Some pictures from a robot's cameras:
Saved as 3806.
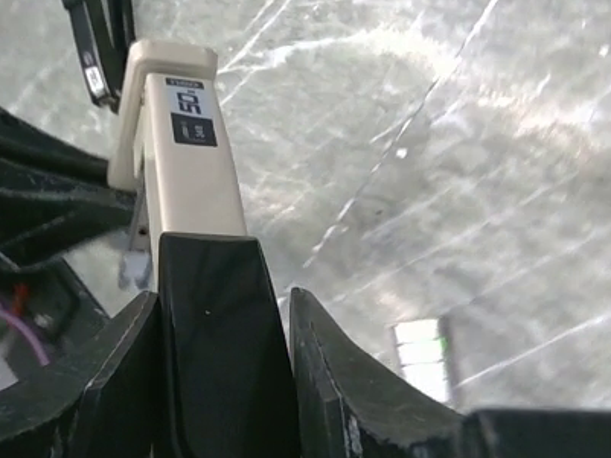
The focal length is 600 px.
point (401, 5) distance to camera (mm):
394
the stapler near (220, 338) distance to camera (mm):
132
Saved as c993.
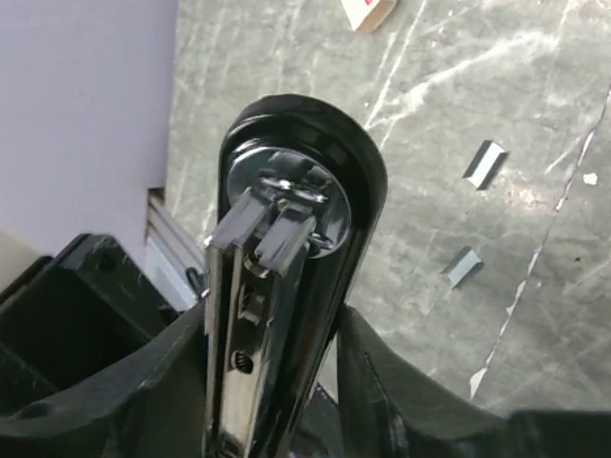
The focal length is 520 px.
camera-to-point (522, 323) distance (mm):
288
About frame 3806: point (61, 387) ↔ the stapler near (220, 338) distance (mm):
53
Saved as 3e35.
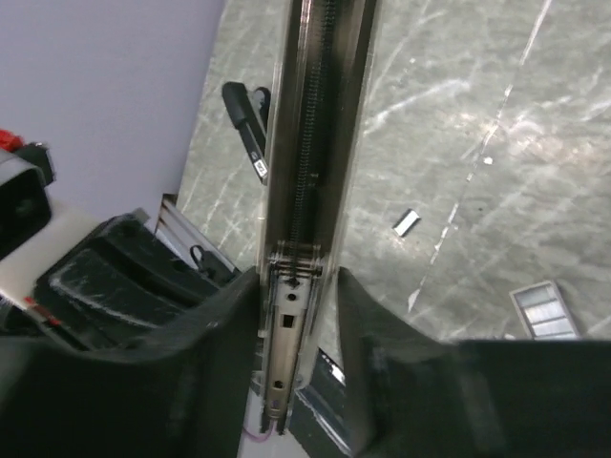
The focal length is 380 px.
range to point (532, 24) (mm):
288
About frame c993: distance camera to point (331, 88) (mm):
399
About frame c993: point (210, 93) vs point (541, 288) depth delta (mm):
287
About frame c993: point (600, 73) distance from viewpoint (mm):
244
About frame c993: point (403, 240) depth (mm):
356
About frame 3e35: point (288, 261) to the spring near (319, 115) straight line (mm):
46
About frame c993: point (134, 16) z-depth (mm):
622
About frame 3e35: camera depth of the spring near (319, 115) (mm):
99
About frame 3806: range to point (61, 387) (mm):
82
